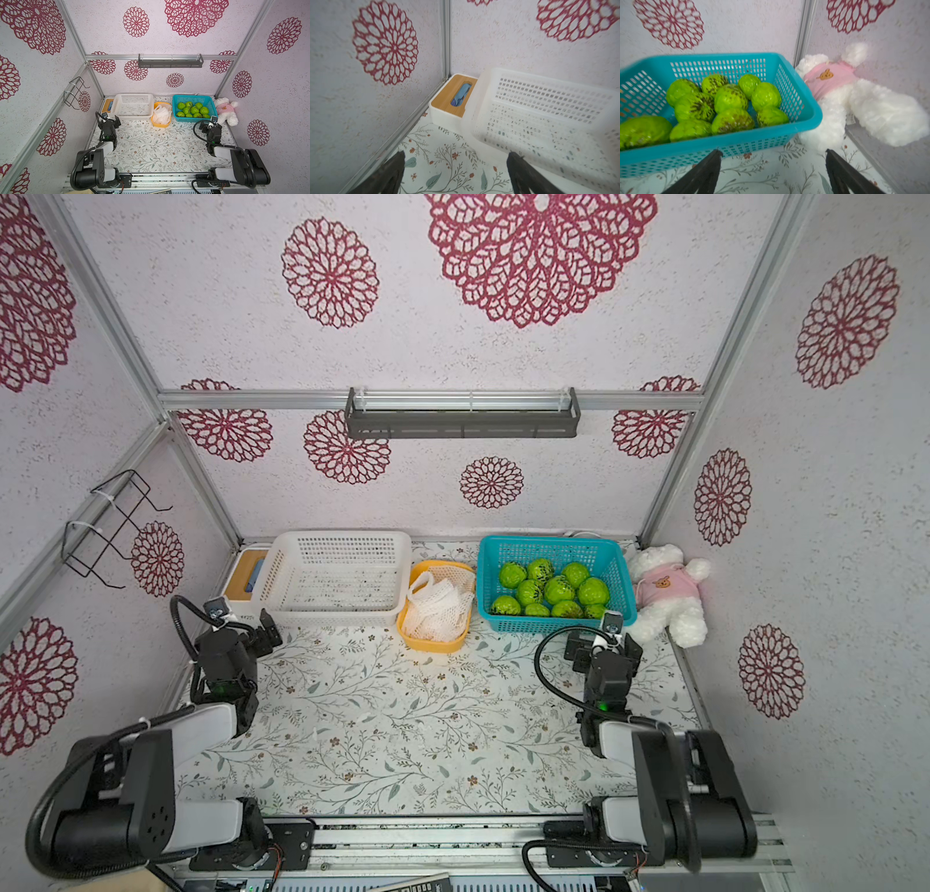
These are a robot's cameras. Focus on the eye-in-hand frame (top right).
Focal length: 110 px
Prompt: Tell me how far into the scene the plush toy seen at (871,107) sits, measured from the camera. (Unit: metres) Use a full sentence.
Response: From the viewpoint of this photo, the plush toy seen at (871,107) is 0.163 metres away.

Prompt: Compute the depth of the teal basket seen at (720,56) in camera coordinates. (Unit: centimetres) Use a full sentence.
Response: From the lens, the teal basket seen at (720,56) is about 30.9 centimetres away.

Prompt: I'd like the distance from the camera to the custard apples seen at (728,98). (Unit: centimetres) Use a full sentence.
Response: Relative to the camera, the custard apples seen at (728,98) sits at a depth of 22.9 centimetres.

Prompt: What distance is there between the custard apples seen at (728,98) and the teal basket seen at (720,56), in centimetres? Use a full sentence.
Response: The distance of the custard apples seen at (728,98) from the teal basket seen at (720,56) is about 14.8 centimetres.

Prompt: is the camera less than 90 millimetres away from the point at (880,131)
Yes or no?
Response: No

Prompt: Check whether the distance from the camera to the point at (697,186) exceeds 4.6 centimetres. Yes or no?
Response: Yes

